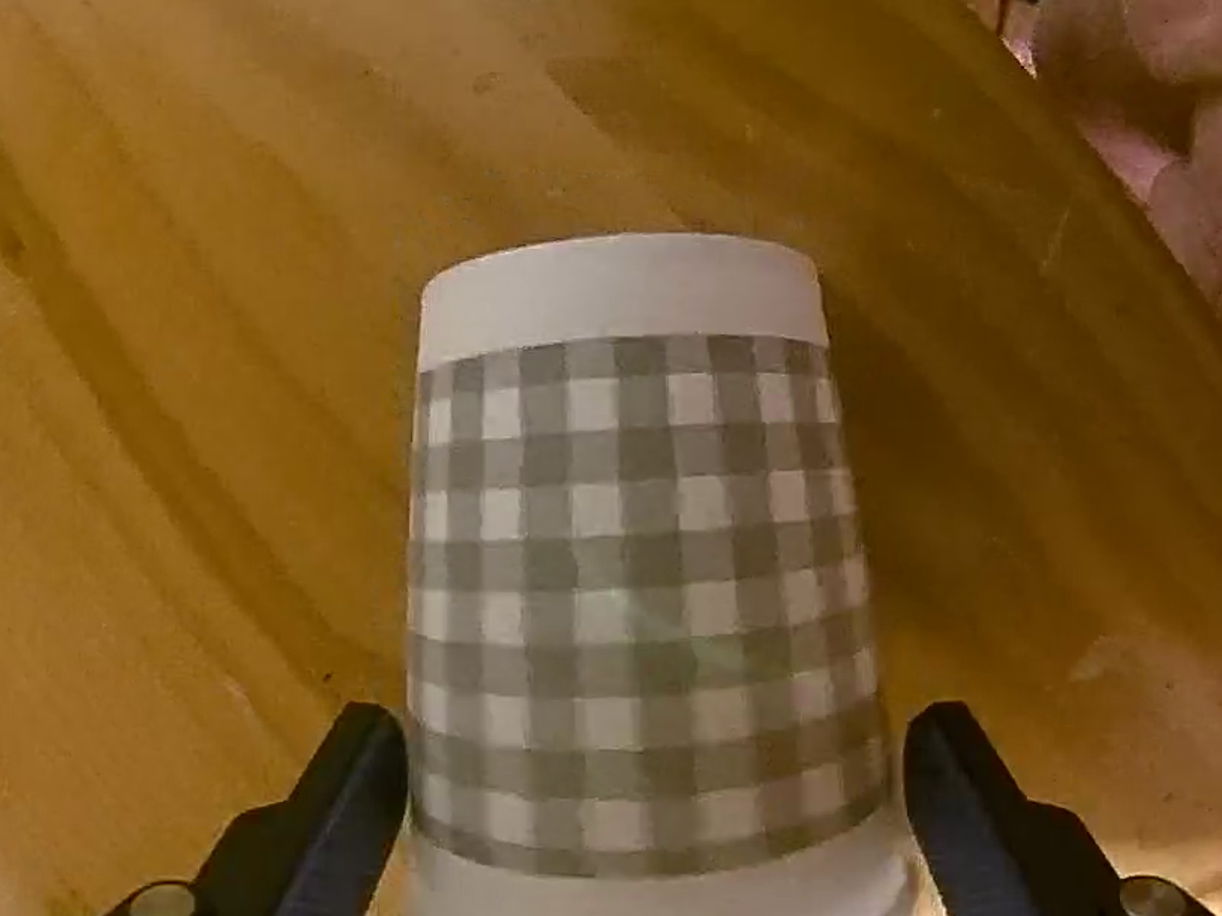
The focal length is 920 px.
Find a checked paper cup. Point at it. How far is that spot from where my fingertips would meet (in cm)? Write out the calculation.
Where the fingertips would meet: pixel (646, 724), depth ≈ 13.1 cm
Checked paper cup: pixel (637, 594), depth ≈ 8.7 cm
Forward = object depth - fingertip depth = 8.7 - 13.1 = -4.4 cm
Right of the fingertips ≈ -0.1 cm
Down from the fingertips ≈ -2.4 cm
Total distance = sqrt(forward^2 + right^2 + down^2) = sqrt((-4.4)^2 + (-0.1)^2 + (-2.4)^2) = 5.0 cm
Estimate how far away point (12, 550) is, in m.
0.17
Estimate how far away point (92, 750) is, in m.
0.17
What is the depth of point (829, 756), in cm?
9.2
